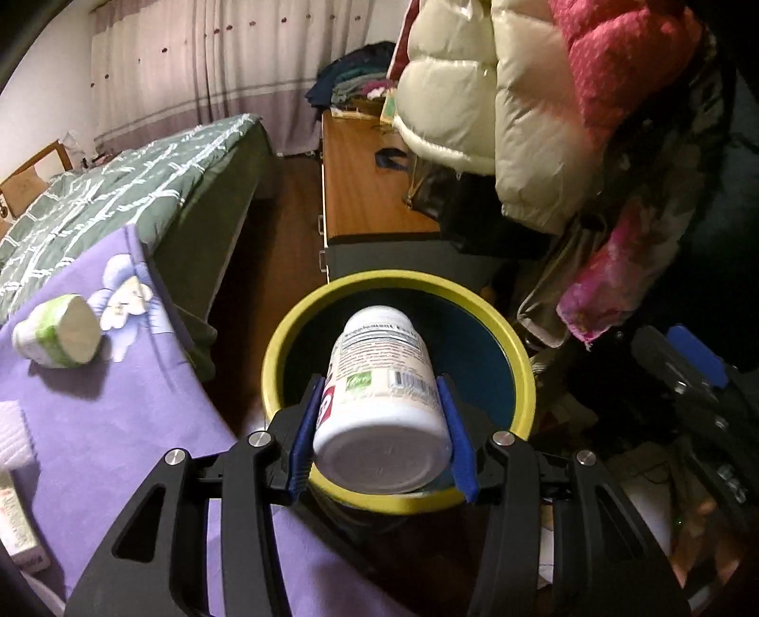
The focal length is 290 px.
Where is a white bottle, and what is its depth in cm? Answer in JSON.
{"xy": [380, 408], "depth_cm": 7.9}
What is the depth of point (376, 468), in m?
0.085
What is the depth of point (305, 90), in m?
1.976
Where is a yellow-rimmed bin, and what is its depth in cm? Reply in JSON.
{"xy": [285, 342], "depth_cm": 24.4}
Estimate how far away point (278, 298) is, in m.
1.261
